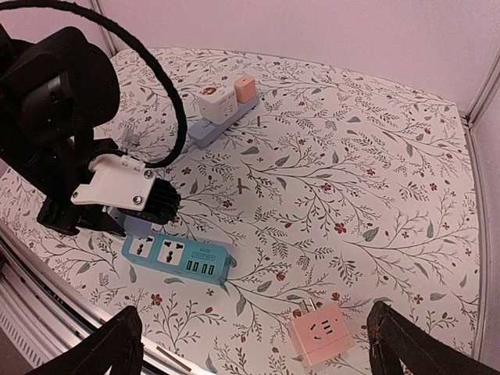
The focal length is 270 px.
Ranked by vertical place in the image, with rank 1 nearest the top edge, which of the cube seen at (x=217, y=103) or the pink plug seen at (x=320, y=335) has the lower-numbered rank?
the cube
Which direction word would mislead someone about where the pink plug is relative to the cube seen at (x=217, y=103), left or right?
left
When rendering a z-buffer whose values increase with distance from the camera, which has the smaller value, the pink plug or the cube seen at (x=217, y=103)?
the pink plug
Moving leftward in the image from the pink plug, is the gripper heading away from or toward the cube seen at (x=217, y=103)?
toward
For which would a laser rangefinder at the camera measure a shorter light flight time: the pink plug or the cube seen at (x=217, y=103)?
the pink plug
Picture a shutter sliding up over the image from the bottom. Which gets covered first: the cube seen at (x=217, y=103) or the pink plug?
the pink plug
